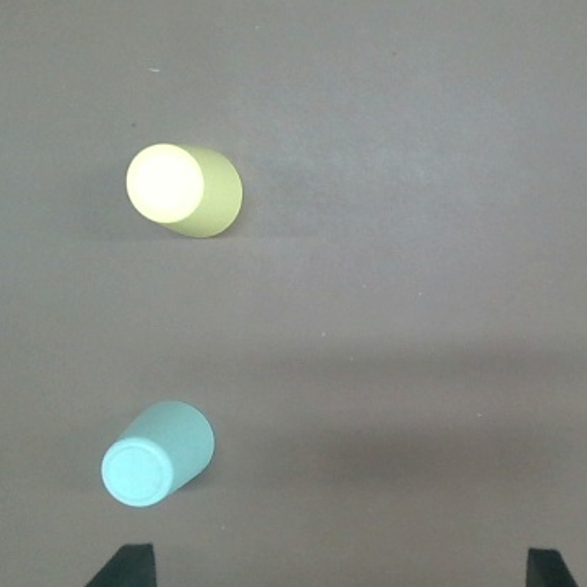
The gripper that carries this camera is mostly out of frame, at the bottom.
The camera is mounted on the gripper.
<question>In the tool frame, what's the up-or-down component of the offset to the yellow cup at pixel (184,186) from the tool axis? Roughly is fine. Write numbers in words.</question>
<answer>Up by thirteen centimetres.</answer>
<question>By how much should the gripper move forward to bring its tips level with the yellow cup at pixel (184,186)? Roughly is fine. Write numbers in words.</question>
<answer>Thirty-one centimetres.</answer>
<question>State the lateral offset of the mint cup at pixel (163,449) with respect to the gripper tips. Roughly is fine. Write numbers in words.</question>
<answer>Left by sixteen centimetres.</answer>
